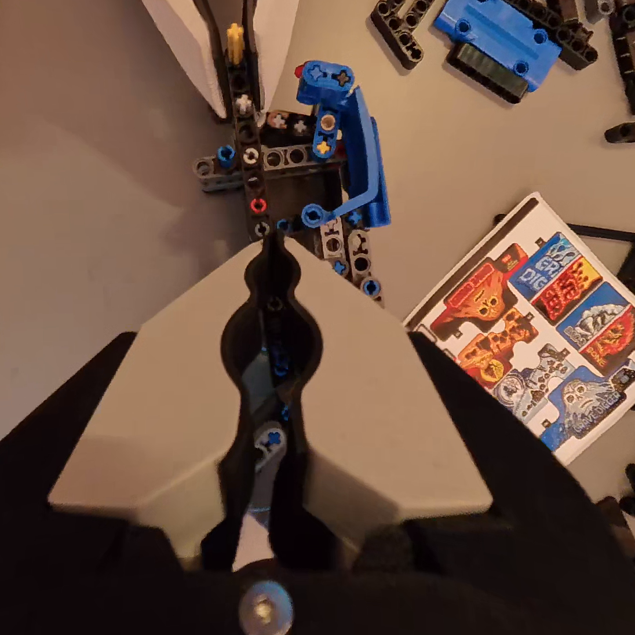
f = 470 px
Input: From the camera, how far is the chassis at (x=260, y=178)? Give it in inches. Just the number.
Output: 6
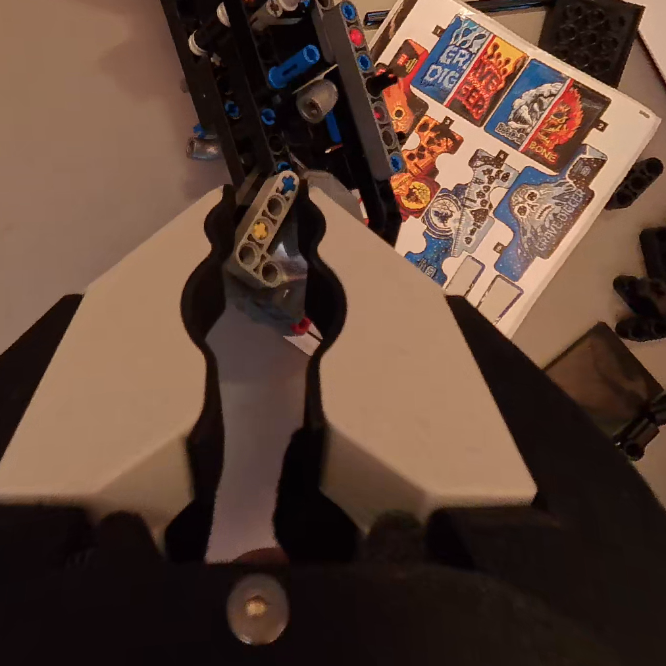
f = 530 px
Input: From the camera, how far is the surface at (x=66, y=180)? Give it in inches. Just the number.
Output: 8
